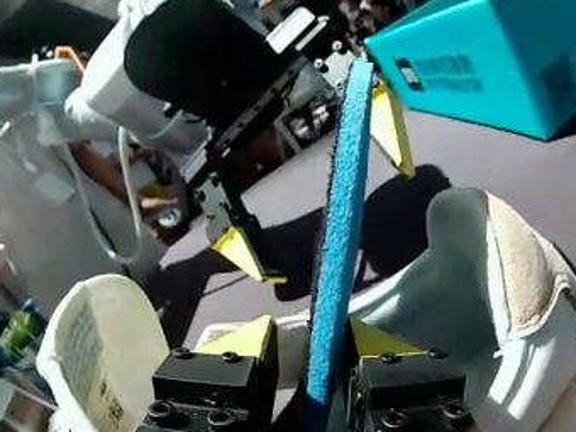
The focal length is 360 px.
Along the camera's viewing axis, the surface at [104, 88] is 30.4 cm out.
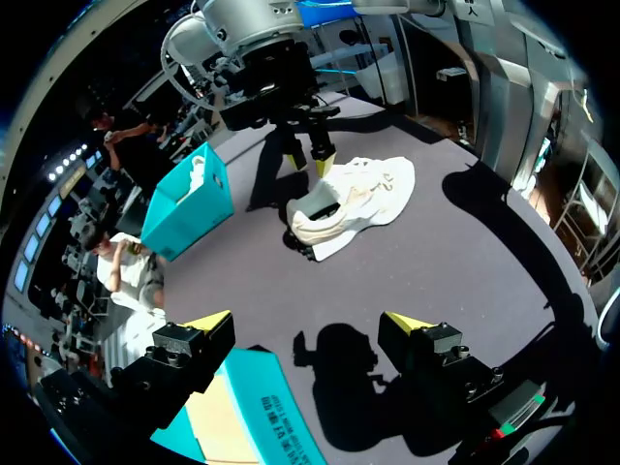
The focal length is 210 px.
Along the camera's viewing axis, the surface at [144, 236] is 48.3 cm out.
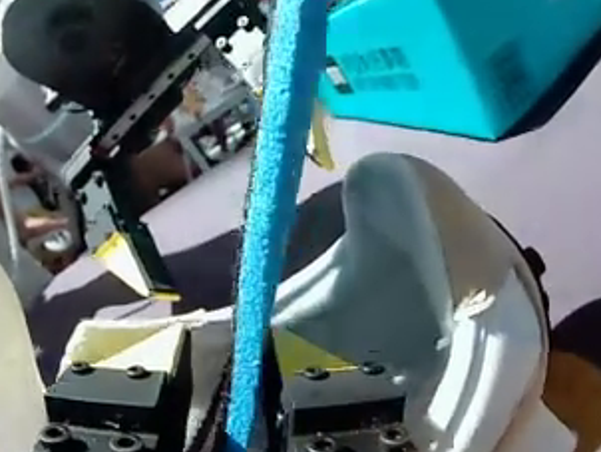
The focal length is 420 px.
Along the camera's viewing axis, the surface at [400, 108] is 41.5 cm out.
